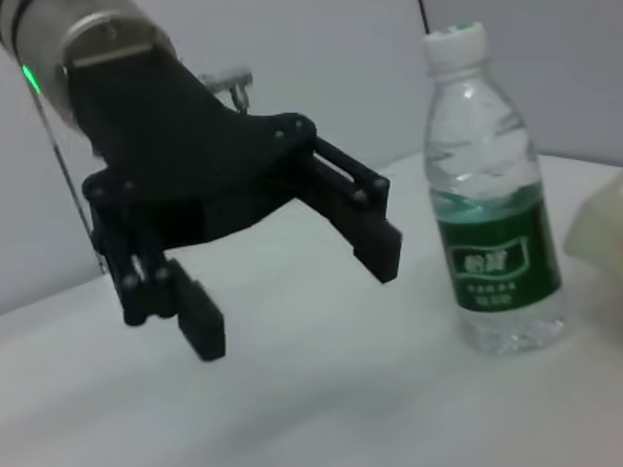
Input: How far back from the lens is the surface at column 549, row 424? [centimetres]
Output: roughly 41cm
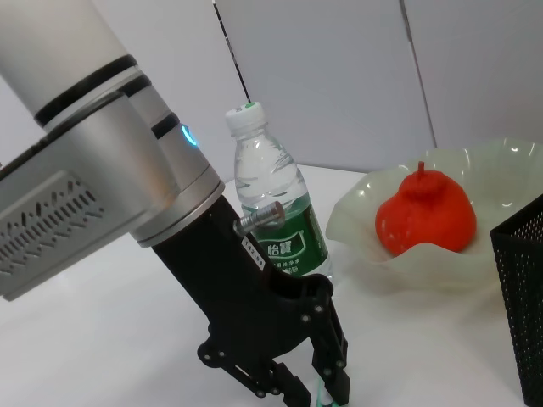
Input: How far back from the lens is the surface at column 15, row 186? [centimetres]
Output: roughly 21cm
